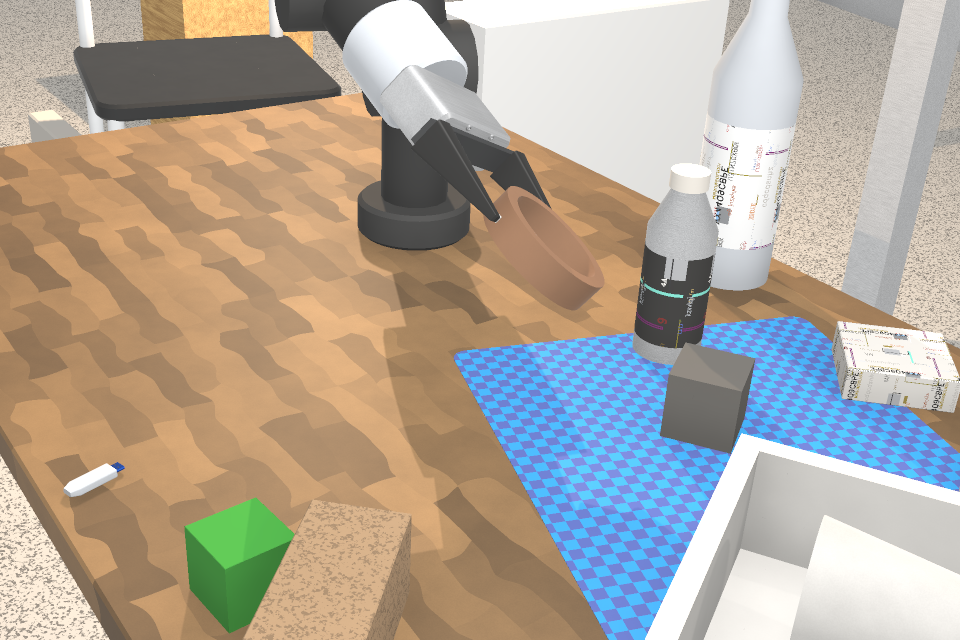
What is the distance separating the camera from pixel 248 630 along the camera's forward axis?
1.822ft

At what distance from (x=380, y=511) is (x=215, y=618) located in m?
0.109

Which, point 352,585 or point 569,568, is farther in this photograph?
point 569,568

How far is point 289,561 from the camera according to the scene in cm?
60.1

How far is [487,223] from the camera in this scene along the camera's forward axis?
0.792 m

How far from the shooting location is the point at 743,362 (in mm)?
822

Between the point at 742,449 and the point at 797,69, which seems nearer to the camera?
the point at 742,449

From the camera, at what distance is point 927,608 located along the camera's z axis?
0.565 meters

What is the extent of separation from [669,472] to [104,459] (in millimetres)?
377

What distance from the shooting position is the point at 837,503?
0.673 m

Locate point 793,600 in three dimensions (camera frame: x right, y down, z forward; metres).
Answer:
(0.182, 0.162, 0.674)

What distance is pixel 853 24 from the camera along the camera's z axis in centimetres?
482.8

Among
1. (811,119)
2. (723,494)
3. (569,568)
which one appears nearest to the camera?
(723,494)

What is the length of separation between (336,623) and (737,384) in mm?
353

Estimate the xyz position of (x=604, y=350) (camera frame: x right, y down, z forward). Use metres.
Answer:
(0.100, 0.024, 0.933)

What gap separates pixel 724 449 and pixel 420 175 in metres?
0.411

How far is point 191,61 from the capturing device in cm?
223.8
